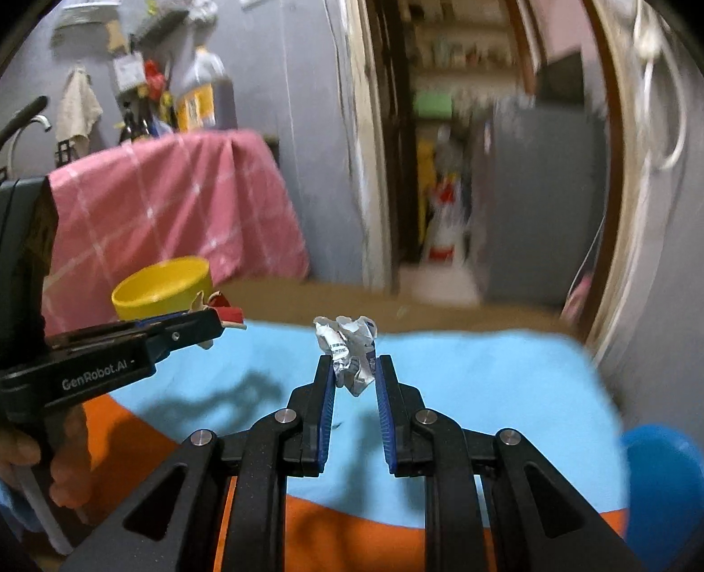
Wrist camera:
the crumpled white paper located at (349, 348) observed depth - 13 cm.
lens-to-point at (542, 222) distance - 83 cm.
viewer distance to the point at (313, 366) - 22 cm.
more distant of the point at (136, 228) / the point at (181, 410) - The point at (136, 228).
